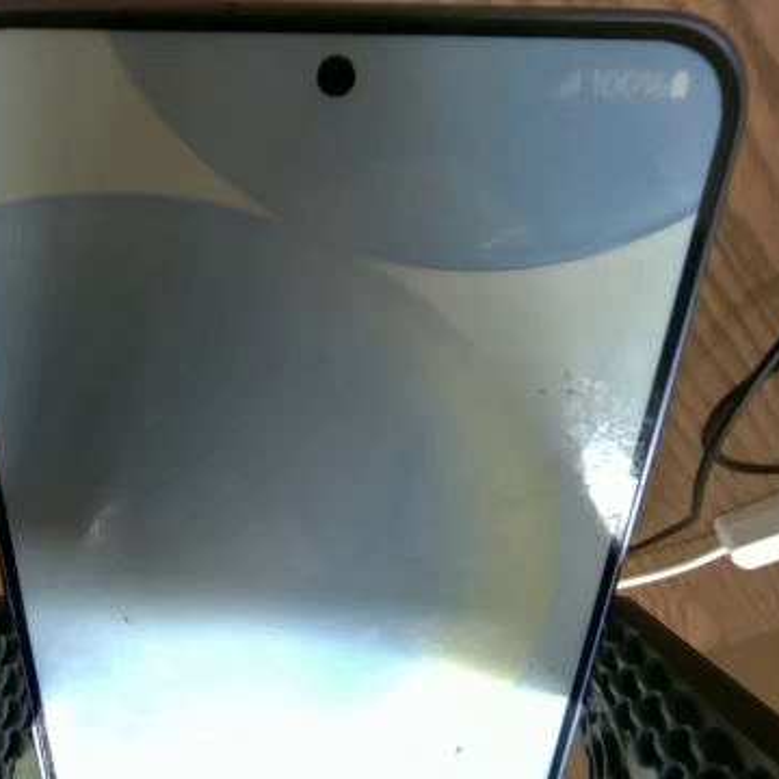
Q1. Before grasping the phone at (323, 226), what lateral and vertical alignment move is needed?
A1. Go 0.5 centimetres to the right and 5.7 centimetres up.

